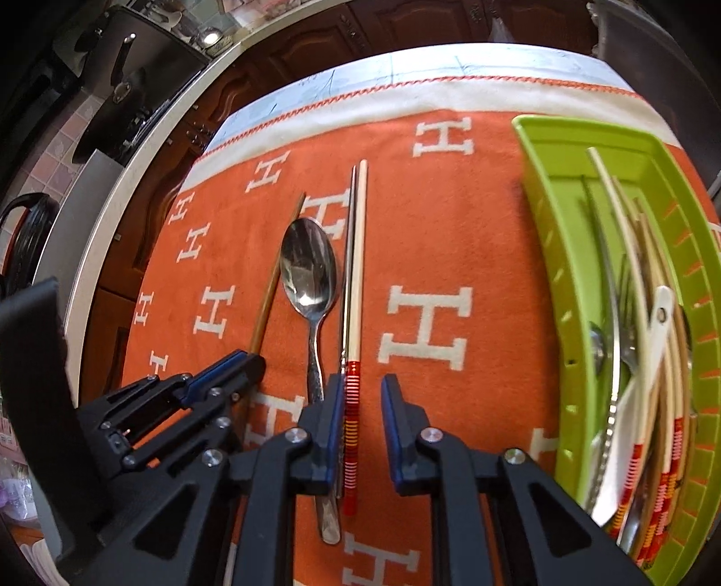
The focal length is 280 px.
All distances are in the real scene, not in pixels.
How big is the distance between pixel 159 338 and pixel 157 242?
0.173m

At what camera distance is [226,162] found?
0.298 metres

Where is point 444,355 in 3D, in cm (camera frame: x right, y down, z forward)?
(4.2, 2.4, 13.6)

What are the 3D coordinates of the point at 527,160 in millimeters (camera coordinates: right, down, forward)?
(85, -77, 109)

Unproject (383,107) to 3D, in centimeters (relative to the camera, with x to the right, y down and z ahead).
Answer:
(2.0, -19.3, 21.4)

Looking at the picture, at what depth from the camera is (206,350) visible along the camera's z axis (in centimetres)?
20.4

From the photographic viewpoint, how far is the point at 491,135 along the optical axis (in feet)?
0.536

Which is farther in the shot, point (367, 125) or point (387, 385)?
point (367, 125)

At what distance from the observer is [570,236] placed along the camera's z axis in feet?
0.405

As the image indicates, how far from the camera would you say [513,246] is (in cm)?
13.8

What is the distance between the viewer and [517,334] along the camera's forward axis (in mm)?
125

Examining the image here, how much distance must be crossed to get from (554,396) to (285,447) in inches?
4.84

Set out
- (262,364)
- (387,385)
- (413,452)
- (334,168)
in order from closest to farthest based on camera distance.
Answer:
(413,452) → (387,385) → (262,364) → (334,168)

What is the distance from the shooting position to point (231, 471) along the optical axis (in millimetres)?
64

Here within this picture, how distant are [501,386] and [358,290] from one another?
95 mm

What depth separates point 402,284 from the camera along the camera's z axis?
0.156 meters

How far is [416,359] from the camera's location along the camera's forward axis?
141 mm

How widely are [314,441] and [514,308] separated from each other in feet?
0.377

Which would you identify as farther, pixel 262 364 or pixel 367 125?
pixel 367 125

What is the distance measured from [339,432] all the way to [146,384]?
0.449ft

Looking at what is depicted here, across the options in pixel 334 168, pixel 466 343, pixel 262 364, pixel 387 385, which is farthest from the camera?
pixel 334 168

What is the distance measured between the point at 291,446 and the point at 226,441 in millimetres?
41

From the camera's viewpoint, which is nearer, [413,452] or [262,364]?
[413,452]
